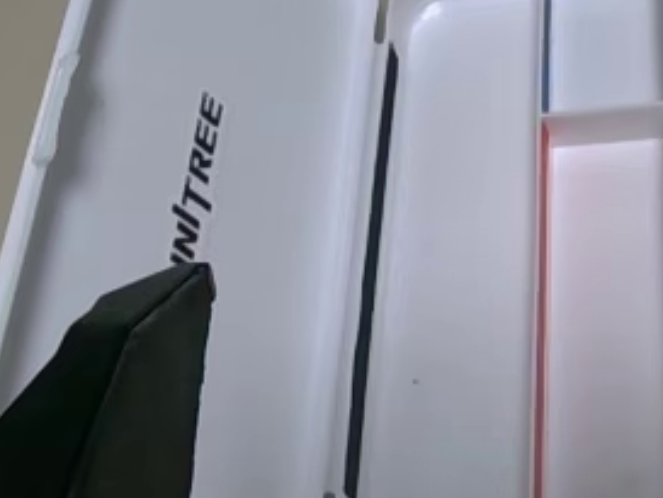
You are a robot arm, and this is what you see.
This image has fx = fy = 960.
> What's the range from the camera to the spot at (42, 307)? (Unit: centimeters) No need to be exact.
20 cm.
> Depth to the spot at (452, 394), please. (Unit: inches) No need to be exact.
9 in.
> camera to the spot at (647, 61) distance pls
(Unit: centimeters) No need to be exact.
26 cm.
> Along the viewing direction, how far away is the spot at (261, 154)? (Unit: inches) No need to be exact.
10 in.
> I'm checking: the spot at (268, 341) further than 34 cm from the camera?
No.
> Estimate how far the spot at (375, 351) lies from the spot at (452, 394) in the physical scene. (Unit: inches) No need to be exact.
1 in.
